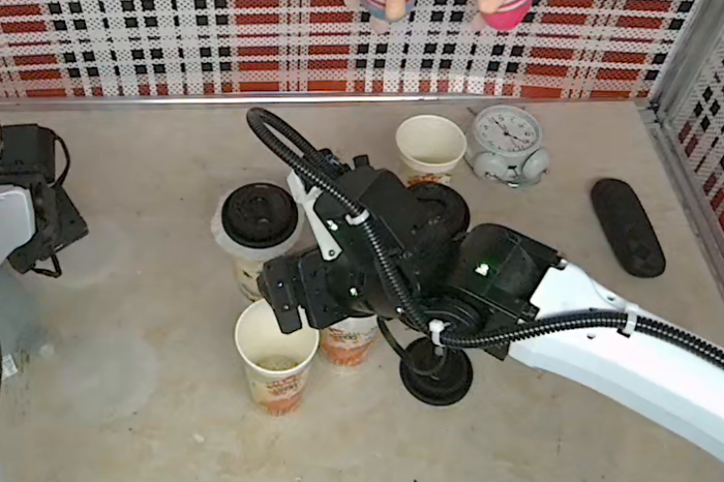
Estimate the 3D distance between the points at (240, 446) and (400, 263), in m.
0.45
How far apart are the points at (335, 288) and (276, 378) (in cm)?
18.1
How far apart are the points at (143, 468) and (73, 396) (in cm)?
12.7
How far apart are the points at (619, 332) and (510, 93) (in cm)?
85.4
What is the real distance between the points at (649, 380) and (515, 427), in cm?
48.4
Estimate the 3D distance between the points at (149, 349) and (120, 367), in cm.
4.2
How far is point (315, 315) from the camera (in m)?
0.66
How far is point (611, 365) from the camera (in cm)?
46.9
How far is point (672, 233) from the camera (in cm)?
107.3
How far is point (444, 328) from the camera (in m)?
0.51
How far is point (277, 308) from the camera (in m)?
0.67
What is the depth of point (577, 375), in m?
0.49
